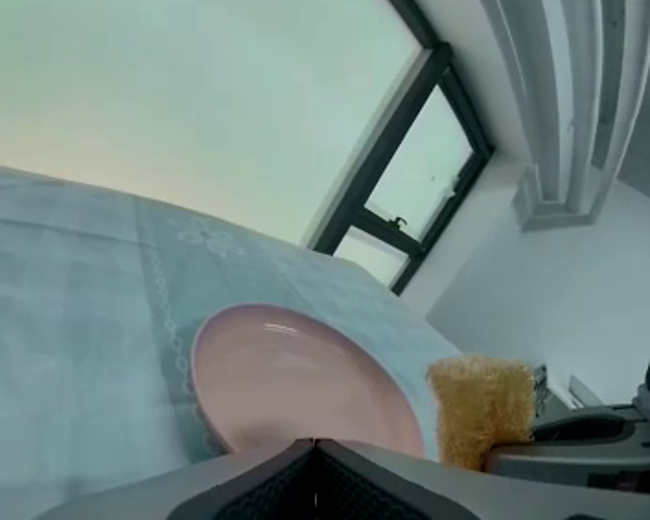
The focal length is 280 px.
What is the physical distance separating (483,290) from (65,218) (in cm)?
262.8

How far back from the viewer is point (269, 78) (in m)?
0.847

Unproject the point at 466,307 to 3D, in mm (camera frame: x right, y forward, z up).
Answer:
(1262, 2304, -392)

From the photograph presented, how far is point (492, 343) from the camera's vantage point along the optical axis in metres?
2.110

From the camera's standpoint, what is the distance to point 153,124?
2.360 ft

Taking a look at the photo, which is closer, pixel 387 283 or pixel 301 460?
pixel 301 460

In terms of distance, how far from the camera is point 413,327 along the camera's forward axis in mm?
706

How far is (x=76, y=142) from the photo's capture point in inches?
23.74

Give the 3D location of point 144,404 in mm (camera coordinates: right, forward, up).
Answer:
(-133, 164, -103)

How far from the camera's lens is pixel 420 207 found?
1.632m

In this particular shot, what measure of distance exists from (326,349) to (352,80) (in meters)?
1.056

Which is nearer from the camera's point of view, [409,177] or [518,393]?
[518,393]

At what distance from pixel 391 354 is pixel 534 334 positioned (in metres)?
2.185

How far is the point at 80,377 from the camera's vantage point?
0.149 metres

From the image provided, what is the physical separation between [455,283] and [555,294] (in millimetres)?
1036

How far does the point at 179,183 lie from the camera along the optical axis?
0.856m

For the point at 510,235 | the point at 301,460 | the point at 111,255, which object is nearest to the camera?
the point at 301,460

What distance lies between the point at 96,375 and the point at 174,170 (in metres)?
0.827

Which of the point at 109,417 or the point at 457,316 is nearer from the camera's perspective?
the point at 109,417

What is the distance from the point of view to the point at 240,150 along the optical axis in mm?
924

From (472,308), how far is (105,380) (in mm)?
2589

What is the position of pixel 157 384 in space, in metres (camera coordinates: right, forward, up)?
(-0.134, 0.186, -0.096)

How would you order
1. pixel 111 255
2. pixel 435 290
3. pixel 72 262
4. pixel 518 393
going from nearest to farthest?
pixel 518 393 → pixel 72 262 → pixel 111 255 → pixel 435 290
